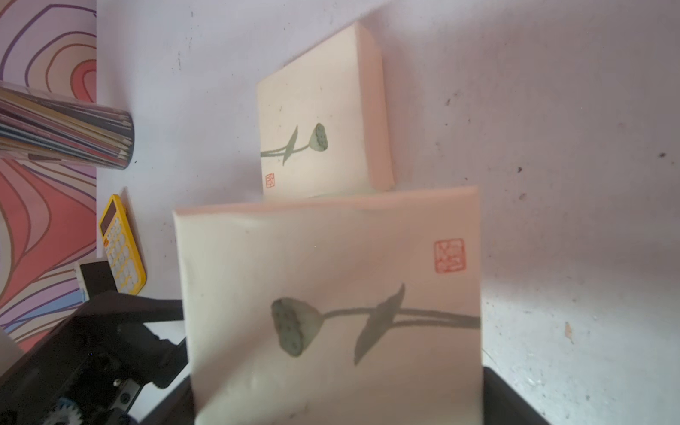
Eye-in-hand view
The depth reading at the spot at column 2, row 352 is 143 mm.
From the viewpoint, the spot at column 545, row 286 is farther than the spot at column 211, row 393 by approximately 56 mm.
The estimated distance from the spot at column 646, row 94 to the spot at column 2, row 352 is 320 mm.
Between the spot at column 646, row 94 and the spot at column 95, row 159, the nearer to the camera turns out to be the spot at column 646, row 94.
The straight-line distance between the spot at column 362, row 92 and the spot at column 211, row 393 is 149 mm.
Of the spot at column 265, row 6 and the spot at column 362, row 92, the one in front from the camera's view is the spot at column 362, row 92.
